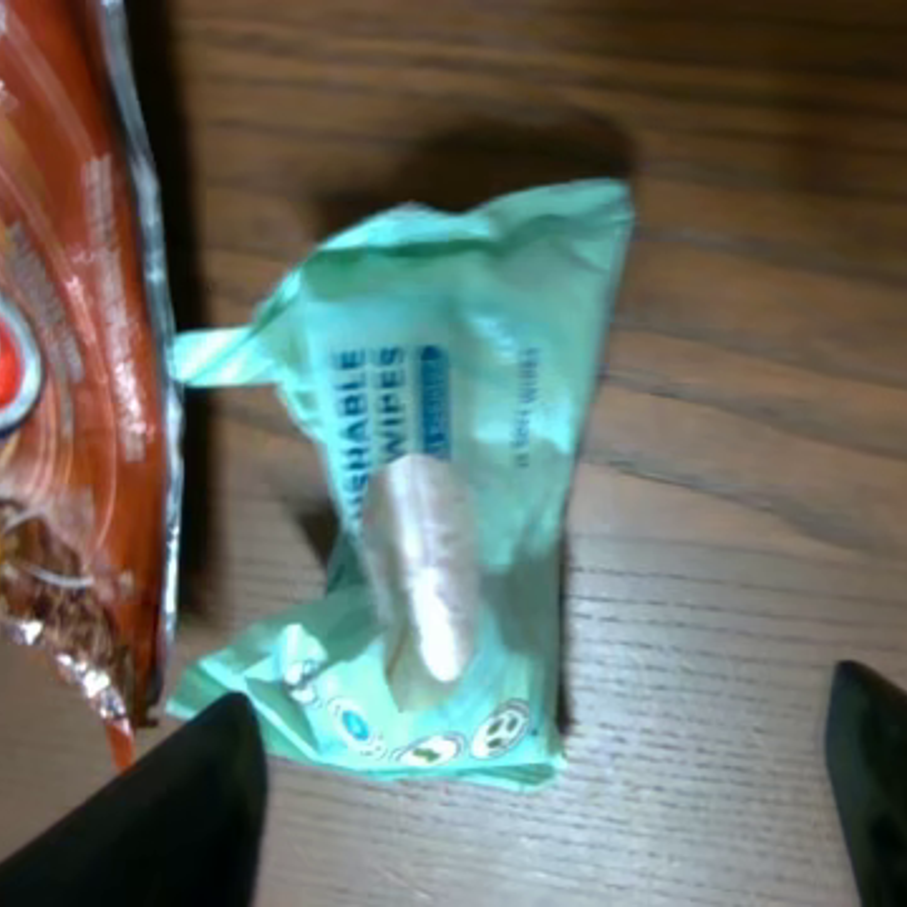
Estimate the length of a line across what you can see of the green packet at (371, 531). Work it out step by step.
True size ≈ 10.3 cm
Endpoints: (341, 767), (413, 207)
Size in pixels = √((413 - 341)² + (767 - 207)²) = 565 px
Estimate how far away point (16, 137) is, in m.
0.139
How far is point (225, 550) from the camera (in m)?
0.190
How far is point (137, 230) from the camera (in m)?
0.156
